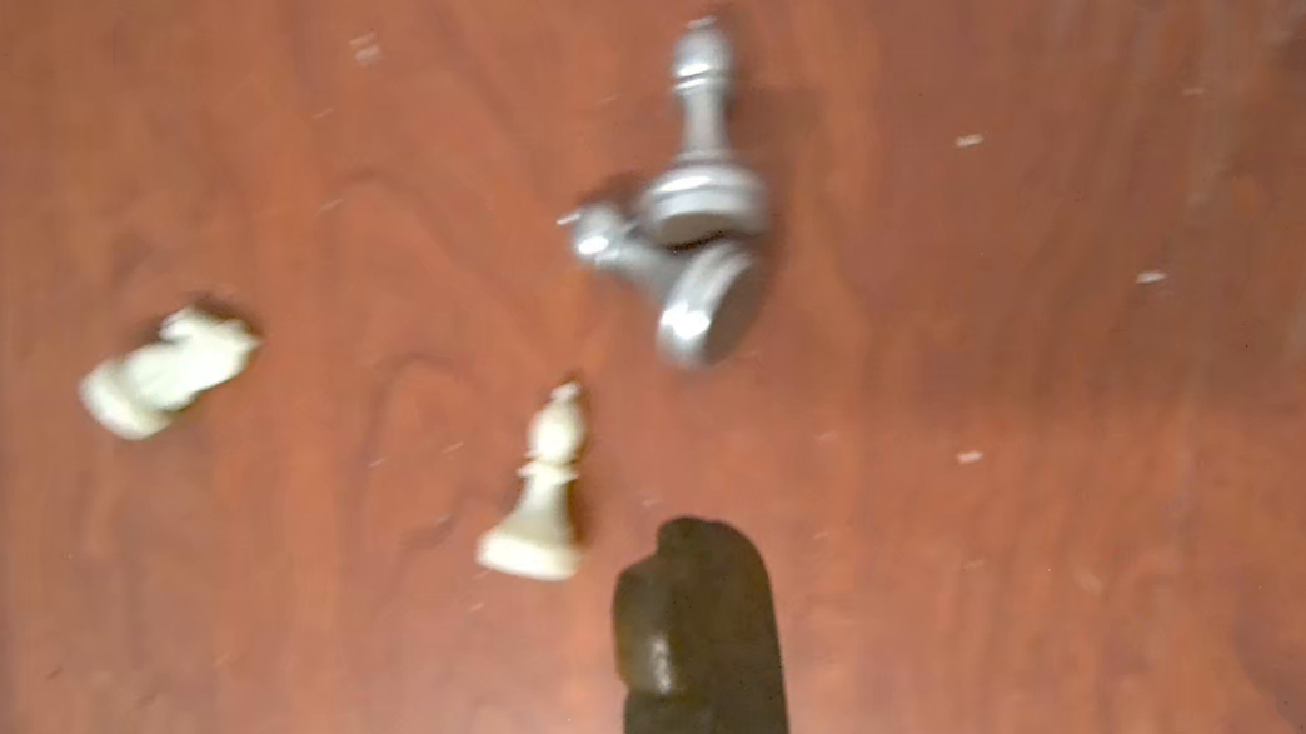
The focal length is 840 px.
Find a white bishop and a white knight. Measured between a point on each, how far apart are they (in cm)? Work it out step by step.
White bishop: pixel (539, 490), depth: about 17.7 cm
White knight: pixel (169, 367), depth: about 19.3 cm
Difference in the image plane: about 9.2 cm
Depth difference = 19.3 - 17.7 = 1.6 cm
Total distance = sqrt(difference in the image plane^2 + depth difference^2) = sqrt(9.2^2 + 1.6^2) = 9.3 cm
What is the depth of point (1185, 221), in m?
0.160
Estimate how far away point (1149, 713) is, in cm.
16.9
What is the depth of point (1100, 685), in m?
0.170
